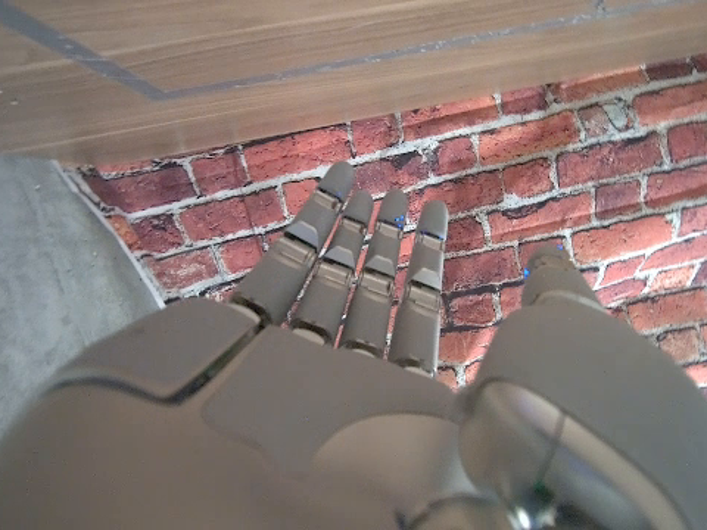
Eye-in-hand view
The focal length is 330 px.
How far off is the point at 688,93 from the point at 268,242 (cm)? 81.0 cm
How far does the camera sit from the point at 74,78 (cm)? 27.2 cm
I'd like the distance from the camera to the point at 688,93. Report lengths in cm. 54.3 cm
Out of the point at 28,299 and the point at 268,242, which is closer in? the point at 28,299
Looking at this photo, what's the depth of the point at 148,64 (cm)? 26.8 cm
